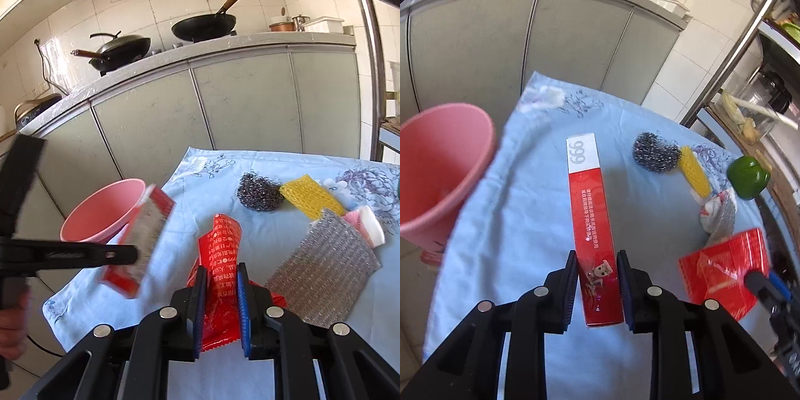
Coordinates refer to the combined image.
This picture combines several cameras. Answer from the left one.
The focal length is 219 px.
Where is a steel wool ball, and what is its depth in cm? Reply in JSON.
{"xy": [257, 192], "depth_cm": 27.2}
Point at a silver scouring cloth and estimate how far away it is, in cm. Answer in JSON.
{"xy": [324, 265], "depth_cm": 17.9}
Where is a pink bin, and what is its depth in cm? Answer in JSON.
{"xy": [102, 212], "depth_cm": 50.8}
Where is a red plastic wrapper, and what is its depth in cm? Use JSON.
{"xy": [221, 258], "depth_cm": 12.2}
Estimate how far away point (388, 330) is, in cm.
13.1
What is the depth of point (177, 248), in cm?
28.5
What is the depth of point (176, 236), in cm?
30.6
